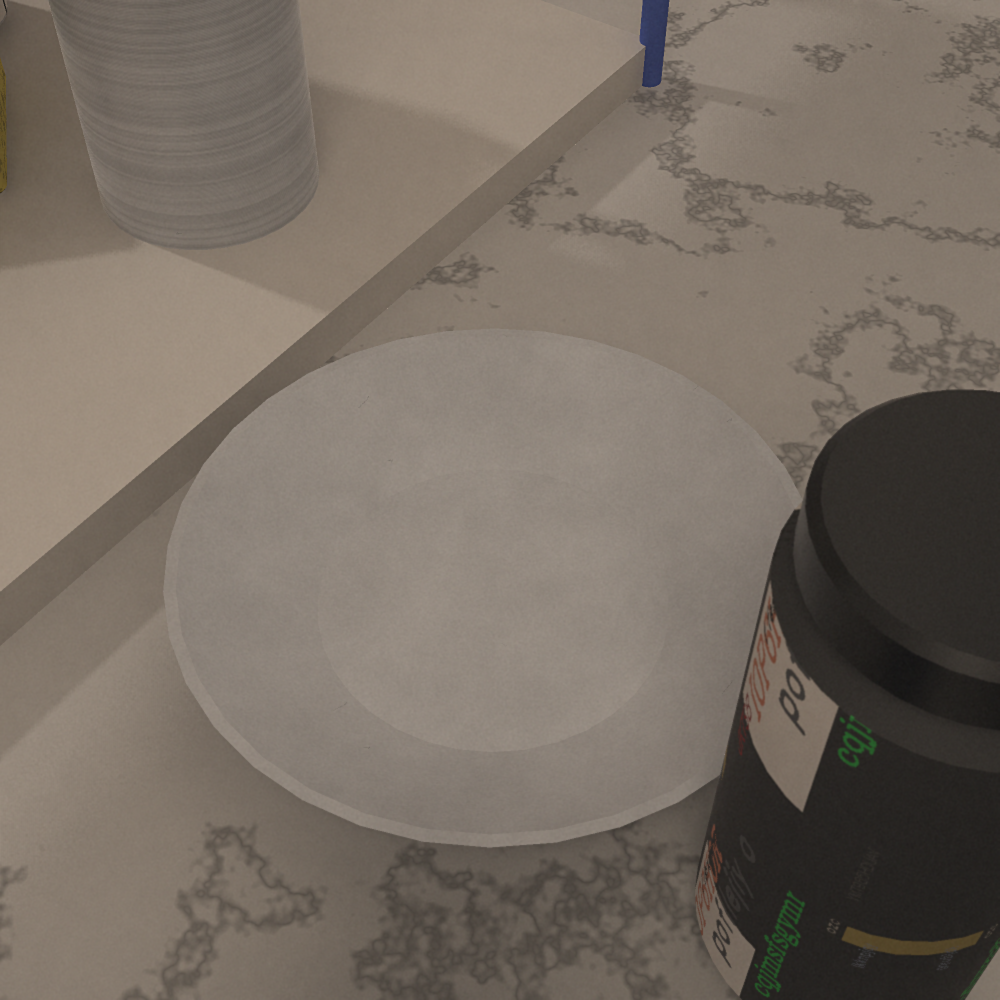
Input: camera to the plate near <479, 585> distance pls
Round it. Say it as you would aloud.
Output: thirty-six centimetres
Input: Which one's further back, the surface at <912, 563> or the surface at <256, 439>?
Output: the surface at <256, 439>
Input: Depth reading at the surface at <720, 758>? Round it. Say it as you would aloud.
Output: thirty centimetres
Input: What depth would a depth sensor at the camera report for the surface at <275, 462>? Round it. Say it as you would aloud.
Output: thirty-seven centimetres
Input: Compute the depth of the surface at <574, 275> in camera coordinates. Round it. Say it as you would aloud.
Output: forty-five centimetres
Input: Which of the surface at <169, 109> or the surface at <947, 581> is the shorter distance from the camera?
Output: the surface at <947, 581>
